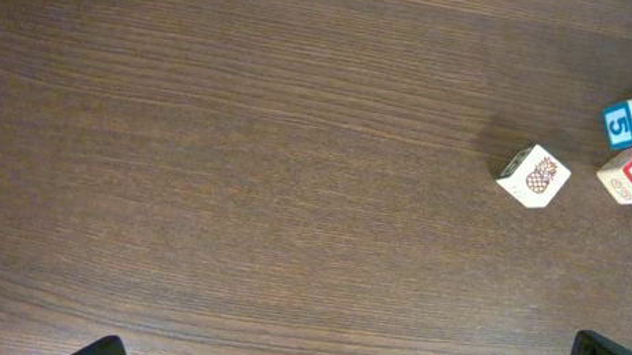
Guess how far the spot at x=86, y=176 is from the lens.
Options: 1542 mm | 714 mm | 331 mm
Answer: 331 mm
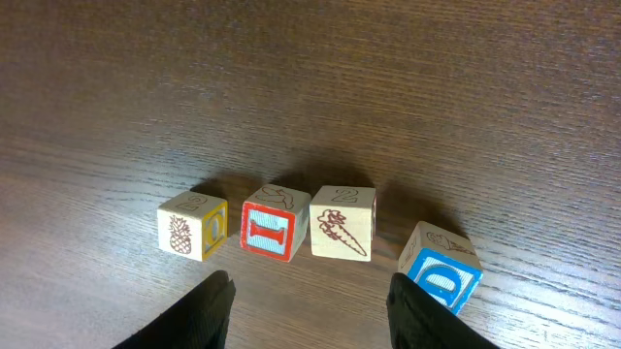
Guess how far the spot at x=218, y=56 is from the lens.
Options: 341 mm | 178 mm
Answer: 178 mm
